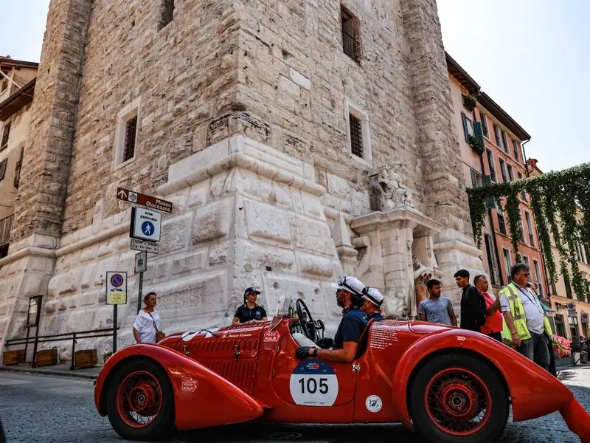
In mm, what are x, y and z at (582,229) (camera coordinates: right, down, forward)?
(8701, 235, 14183)

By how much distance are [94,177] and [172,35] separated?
3983 mm

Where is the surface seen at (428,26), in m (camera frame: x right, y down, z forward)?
(4.36, -6.36, 15.46)

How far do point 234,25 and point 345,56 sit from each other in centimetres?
398

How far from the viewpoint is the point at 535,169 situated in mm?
32481

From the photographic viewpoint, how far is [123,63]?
39.9 ft

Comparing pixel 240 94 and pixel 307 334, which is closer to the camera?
pixel 307 334

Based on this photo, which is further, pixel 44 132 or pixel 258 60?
pixel 44 132

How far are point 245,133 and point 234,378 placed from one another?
533 cm

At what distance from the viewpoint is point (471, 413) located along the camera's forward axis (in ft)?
9.17

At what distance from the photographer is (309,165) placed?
928 centimetres

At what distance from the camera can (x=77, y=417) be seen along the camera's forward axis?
14.6ft

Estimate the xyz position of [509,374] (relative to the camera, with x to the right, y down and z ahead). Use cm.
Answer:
(126, 90, 278)

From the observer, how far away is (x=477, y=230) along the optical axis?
16.3 metres

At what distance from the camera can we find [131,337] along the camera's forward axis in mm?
7686

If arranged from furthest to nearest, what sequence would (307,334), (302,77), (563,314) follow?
(563,314) → (302,77) → (307,334)

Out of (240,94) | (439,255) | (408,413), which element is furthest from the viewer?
(439,255)

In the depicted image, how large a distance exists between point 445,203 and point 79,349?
31.5ft

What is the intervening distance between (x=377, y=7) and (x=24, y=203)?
37.3 ft

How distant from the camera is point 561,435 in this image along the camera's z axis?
3221 millimetres

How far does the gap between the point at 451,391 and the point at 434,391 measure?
10cm

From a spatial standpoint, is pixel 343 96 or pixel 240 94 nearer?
pixel 240 94

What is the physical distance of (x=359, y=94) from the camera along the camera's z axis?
12.0 m
